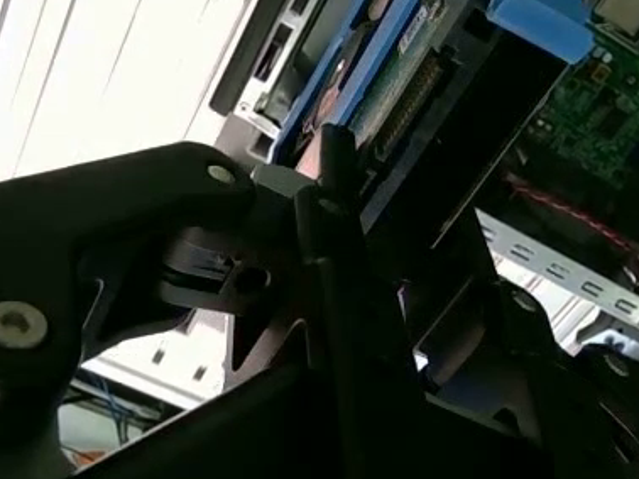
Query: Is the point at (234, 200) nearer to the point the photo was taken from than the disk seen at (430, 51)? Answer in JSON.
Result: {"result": true}
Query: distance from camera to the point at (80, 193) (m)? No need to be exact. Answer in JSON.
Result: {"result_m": 0.09}
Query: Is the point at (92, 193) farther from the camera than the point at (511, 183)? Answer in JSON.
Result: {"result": false}
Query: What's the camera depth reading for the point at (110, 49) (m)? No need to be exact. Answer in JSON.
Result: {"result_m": 0.46}
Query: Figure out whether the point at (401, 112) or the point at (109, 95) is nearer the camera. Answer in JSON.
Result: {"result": "point at (401, 112)"}
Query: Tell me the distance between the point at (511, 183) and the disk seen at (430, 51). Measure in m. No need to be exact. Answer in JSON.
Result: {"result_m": 0.20}
